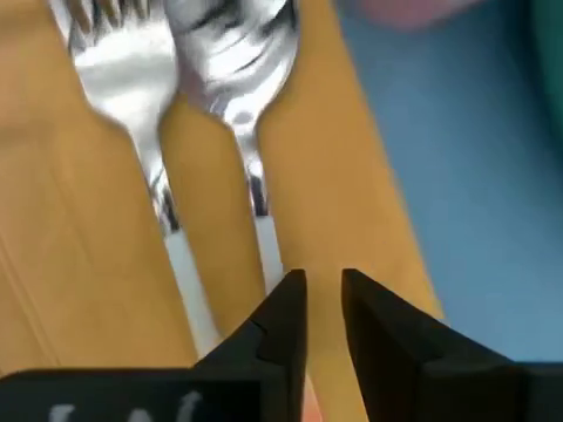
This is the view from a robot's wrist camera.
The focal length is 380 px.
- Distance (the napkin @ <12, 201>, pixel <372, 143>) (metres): 0.107
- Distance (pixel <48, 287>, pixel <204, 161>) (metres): 0.054
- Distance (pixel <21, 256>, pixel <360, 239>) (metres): 0.098
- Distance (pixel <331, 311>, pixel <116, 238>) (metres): 0.069
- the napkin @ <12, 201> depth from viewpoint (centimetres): 10.0
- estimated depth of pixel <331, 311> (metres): 0.123
